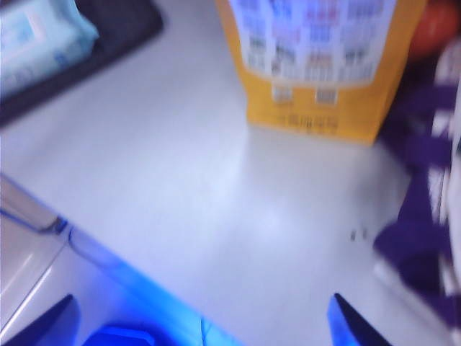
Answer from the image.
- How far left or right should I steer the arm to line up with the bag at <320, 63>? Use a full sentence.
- The sideways correction needed to align the end effector with the bag at <320, 63> is 7.3 cm right.
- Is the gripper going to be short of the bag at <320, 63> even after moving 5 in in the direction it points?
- Yes.
